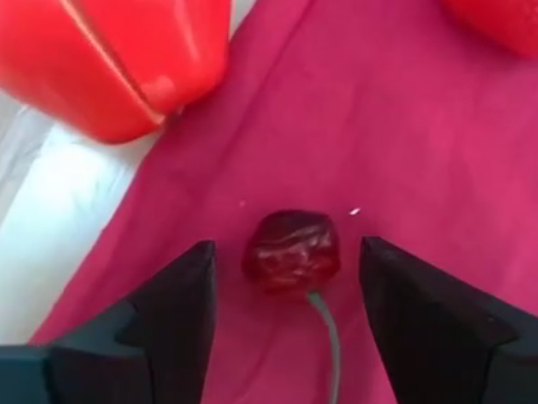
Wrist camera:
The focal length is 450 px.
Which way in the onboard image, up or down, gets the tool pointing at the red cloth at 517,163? up
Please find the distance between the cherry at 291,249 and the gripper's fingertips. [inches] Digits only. 0.1
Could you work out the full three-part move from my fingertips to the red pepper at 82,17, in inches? 1.5 to the left; 2.2 up; 0.7 back
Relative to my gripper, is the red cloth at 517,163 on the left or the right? right
